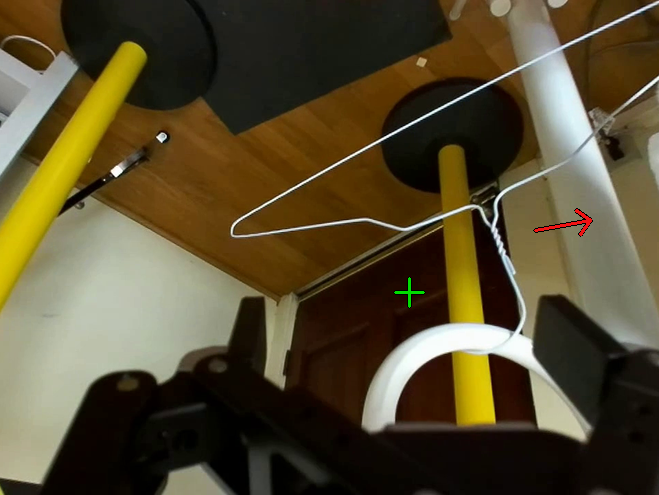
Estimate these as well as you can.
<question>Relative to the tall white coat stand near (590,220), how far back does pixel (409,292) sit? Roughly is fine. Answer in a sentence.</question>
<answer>From the camera, pixel (409,292) is more distant than the tall white coat stand near (590,220) by 1.3 m.</answer>
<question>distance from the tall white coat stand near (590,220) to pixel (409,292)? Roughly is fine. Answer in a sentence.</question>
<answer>A straight line from the tall white coat stand near (590,220) to pixel (409,292) would be 1.3 m long.</answer>
